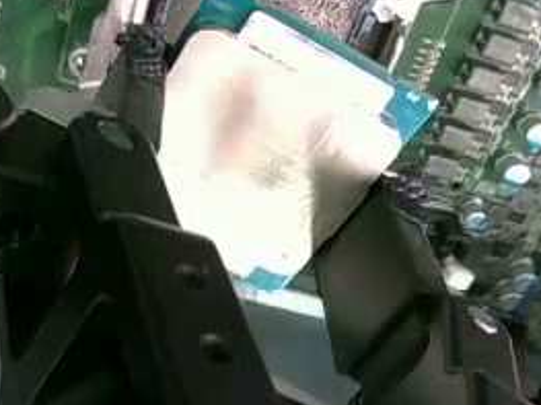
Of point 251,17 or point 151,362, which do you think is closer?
point 151,362

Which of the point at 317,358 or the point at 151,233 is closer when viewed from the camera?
the point at 151,233

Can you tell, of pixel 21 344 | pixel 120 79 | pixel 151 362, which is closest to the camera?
pixel 151 362

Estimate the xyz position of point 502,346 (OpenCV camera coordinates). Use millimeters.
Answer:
(33, 20, 119)

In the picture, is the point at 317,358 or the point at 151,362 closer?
the point at 151,362

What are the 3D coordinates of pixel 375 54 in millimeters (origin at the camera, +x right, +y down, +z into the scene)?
(31, -44, 247)

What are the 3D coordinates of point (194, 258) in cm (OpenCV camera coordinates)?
(-0.8, 0.6, 8.8)

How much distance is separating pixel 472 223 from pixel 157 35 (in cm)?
15.9

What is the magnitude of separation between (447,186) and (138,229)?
7.79 inches

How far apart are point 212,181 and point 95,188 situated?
0.181 feet

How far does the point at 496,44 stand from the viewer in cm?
23.9

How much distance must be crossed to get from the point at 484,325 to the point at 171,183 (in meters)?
0.060

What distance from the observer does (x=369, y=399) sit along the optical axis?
12.4 cm

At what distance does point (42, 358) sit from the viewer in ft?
0.308

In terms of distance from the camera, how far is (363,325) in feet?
0.451

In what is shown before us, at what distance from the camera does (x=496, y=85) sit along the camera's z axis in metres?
0.247

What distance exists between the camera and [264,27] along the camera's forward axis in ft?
0.450

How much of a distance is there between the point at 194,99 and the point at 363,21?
11.1 cm

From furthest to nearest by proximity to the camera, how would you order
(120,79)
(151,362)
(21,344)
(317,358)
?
(317,358) → (120,79) → (21,344) → (151,362)

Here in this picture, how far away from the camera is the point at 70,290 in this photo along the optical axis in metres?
0.093

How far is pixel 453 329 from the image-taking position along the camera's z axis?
117 millimetres

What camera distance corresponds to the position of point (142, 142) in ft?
0.362

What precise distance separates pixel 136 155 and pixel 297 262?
0.202 feet
